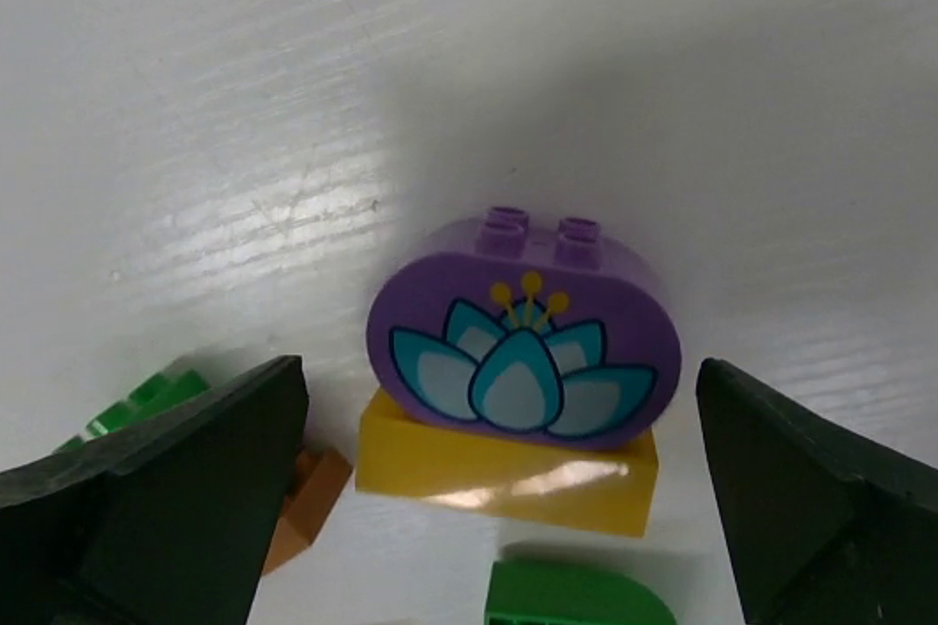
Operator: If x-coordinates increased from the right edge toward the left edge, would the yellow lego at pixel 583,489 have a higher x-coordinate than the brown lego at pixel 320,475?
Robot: no
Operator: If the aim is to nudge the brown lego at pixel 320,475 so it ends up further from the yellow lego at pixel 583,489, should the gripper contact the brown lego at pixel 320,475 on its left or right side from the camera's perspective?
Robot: right
